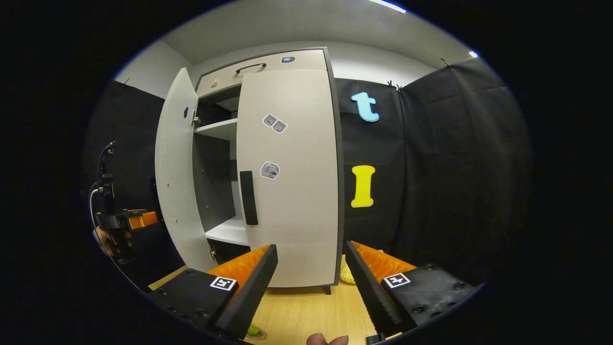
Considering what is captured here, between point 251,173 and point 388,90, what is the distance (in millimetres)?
1308

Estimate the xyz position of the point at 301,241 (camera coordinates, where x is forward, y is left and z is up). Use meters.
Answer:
(0.409, 0.016, -0.216)

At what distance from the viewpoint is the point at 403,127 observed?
3.224 feet

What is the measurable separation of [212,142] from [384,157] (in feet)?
3.471

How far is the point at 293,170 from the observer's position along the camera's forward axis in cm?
39.3

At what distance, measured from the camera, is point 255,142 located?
0.395 meters

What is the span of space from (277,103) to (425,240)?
3.999 ft

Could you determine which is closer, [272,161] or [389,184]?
[272,161]

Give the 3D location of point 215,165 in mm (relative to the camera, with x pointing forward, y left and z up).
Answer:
(580, 401, 55)

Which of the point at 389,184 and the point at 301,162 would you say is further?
the point at 389,184

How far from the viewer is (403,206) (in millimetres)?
1016

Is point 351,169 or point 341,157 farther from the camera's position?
point 351,169

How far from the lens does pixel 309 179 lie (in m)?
0.391

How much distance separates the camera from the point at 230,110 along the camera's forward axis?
2.137 ft

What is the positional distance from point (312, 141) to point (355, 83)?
1.001 m

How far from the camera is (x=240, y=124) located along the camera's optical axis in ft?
1.294

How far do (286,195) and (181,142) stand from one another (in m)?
0.396

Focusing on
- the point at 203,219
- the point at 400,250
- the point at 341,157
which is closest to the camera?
the point at 341,157

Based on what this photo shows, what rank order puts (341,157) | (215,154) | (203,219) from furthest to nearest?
1. (215,154)
2. (203,219)
3. (341,157)

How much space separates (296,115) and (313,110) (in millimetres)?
48

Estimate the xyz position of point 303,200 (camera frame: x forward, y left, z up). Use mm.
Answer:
(397, 10, -72)

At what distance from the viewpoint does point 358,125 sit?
0.985 meters

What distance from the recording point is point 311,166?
388mm
